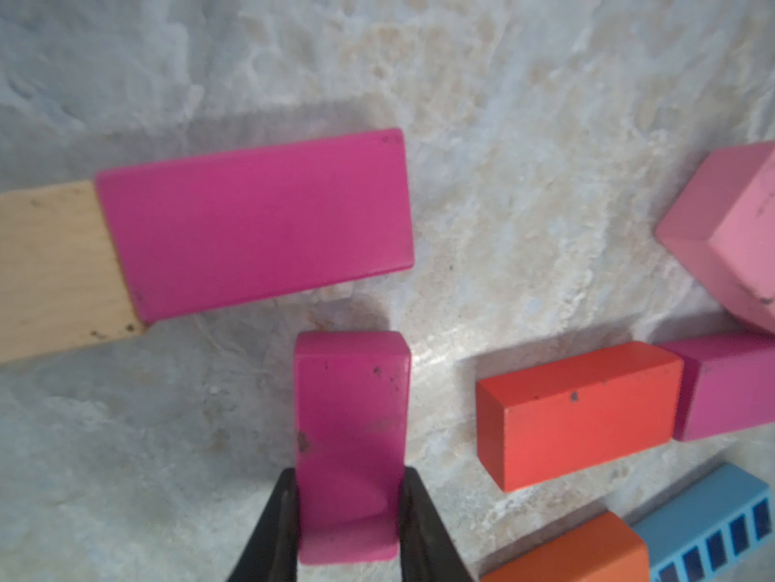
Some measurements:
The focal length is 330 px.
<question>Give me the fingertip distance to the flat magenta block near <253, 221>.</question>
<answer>Close to 7.3 cm.</answer>
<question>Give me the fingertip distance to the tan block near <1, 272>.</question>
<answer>Close to 9.3 cm.</answer>
